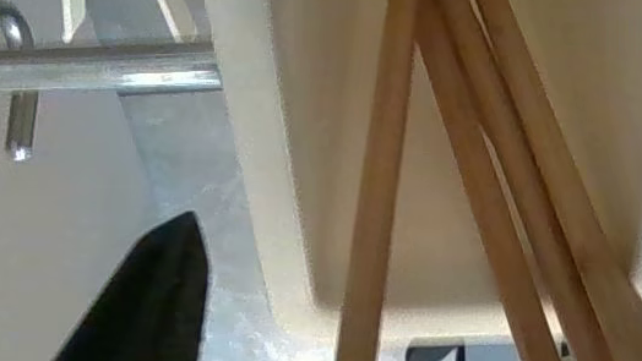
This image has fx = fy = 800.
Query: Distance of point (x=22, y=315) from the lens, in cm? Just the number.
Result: 53.7
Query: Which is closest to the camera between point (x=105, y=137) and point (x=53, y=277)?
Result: point (x=53, y=277)
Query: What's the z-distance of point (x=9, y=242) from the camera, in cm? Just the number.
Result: 53.6
